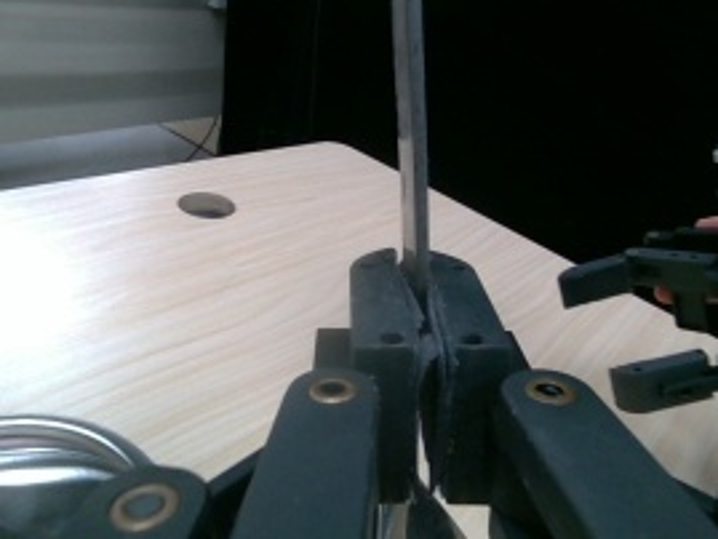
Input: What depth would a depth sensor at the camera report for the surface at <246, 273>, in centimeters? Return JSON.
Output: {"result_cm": 42.0}
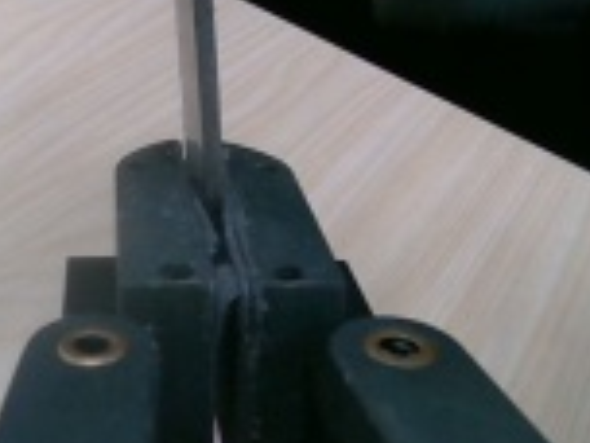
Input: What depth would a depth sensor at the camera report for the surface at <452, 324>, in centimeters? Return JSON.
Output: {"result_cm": 33.0}
